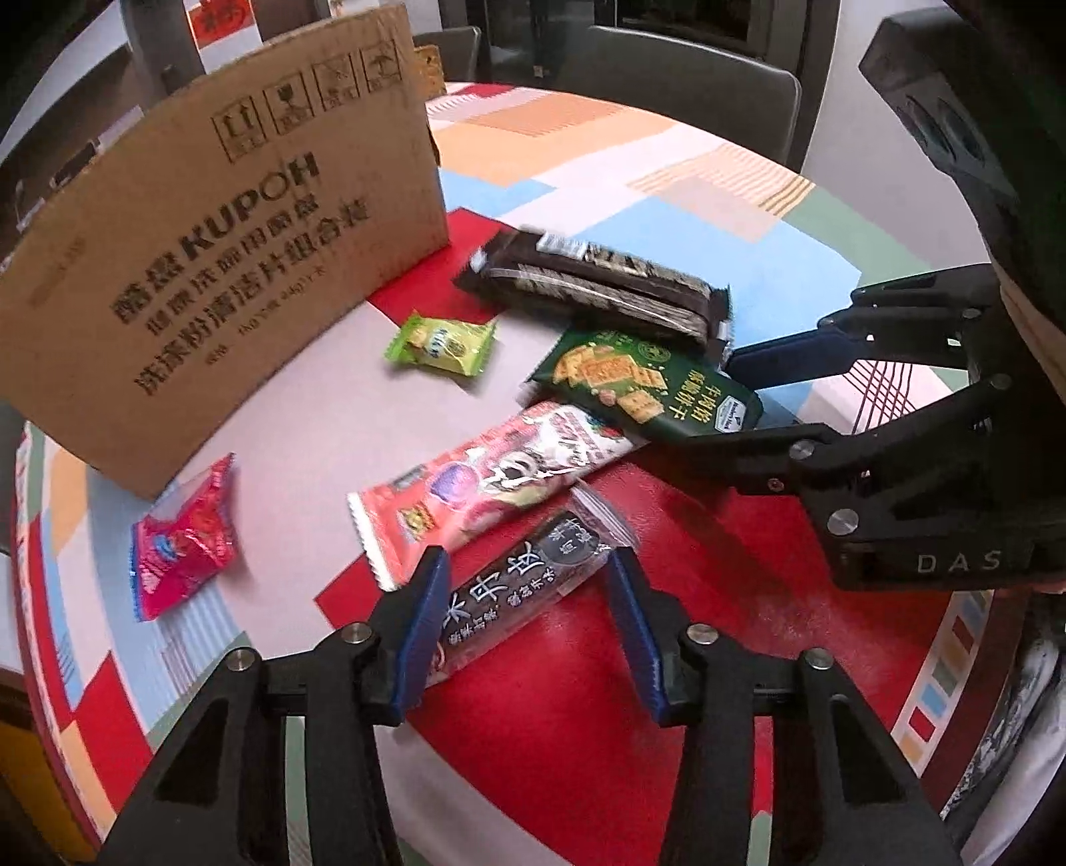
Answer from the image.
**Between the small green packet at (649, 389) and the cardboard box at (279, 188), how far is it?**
16.9 centimetres

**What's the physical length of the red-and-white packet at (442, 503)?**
9.7 centimetres

